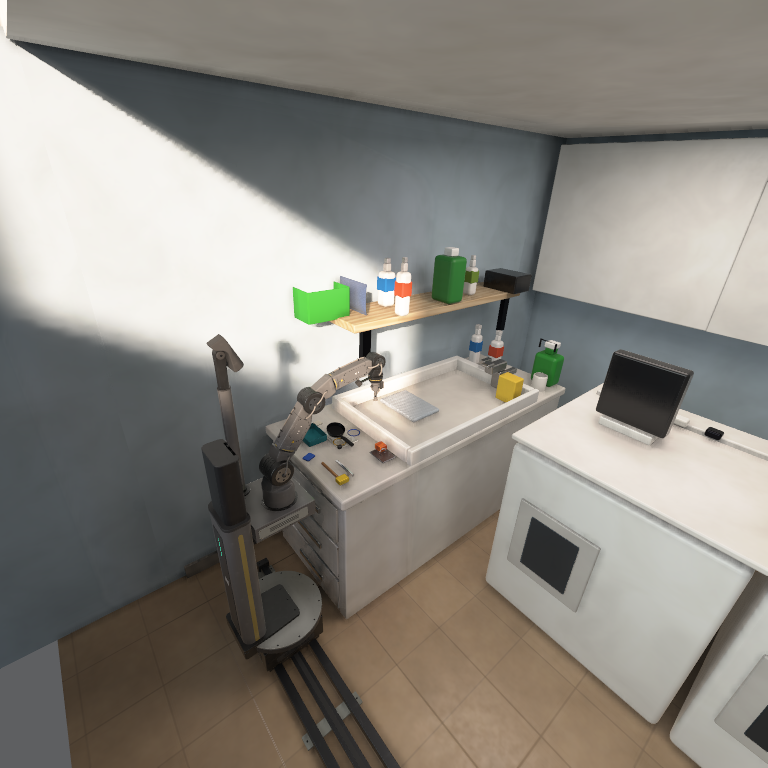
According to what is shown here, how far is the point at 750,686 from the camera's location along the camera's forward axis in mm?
1522

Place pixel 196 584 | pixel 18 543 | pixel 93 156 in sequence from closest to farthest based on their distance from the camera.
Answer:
pixel 93 156, pixel 18 543, pixel 196 584

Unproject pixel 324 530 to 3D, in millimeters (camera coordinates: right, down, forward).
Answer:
(-322, 793, 2205)

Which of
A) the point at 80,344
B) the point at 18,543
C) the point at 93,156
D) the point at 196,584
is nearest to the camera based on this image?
the point at 93,156

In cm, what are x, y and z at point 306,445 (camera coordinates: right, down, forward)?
(-43.4, 34.5, 228.1)

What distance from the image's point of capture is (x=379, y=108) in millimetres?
2225

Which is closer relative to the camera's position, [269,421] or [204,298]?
[204,298]

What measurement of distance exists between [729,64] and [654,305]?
6.300 feet

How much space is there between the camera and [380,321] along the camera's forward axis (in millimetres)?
2361

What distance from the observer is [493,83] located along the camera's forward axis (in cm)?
164.8

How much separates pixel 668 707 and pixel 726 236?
2668 mm

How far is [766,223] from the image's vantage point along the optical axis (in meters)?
2.388

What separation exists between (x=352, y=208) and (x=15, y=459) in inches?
79.84

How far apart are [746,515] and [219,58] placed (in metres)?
2.620

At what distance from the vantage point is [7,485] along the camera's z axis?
177.1 centimetres

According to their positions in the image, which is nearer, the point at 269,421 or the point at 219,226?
the point at 219,226

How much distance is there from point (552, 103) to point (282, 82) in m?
1.289

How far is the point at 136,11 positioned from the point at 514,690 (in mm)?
2974

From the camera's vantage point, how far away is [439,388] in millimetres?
2971

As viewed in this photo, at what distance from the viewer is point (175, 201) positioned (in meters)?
1.780

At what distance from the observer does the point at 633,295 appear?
3029 millimetres

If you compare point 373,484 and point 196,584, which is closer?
point 373,484

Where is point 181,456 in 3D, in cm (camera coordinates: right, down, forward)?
(-111.3, 39.8, 223.7)
